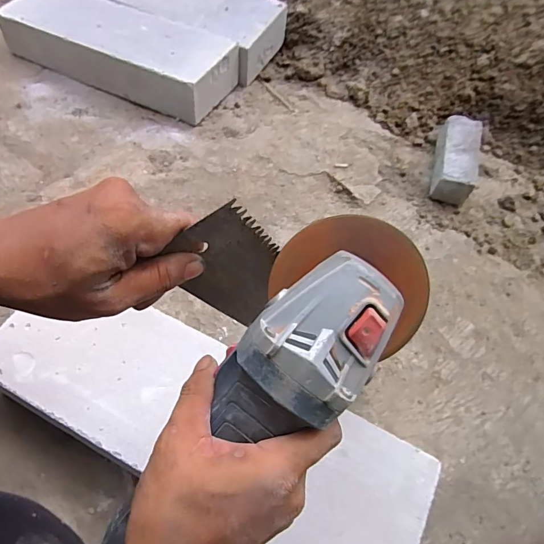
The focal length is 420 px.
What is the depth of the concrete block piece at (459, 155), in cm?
90.1
